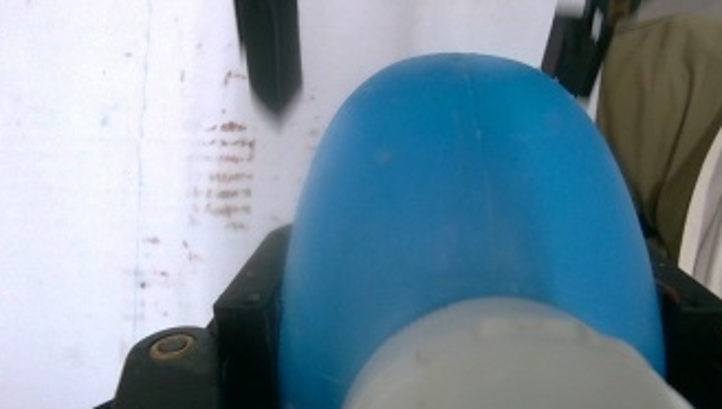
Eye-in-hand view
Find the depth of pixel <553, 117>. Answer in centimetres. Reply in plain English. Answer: Along the camera's viewing axis, pixel <553, 117> is 8.1 centimeters out.
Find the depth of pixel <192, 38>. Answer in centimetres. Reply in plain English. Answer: Along the camera's viewing axis, pixel <192, 38> is 33.0 centimeters out.
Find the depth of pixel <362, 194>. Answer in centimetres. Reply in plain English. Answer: Along the camera's viewing axis, pixel <362, 194> is 7.8 centimeters out.
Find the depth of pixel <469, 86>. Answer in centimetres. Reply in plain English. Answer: Along the camera's viewing axis, pixel <469, 86> is 8.3 centimeters out.
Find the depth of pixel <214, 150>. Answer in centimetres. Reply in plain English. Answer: Along the camera's viewing axis, pixel <214, 150> is 33.0 centimeters out.
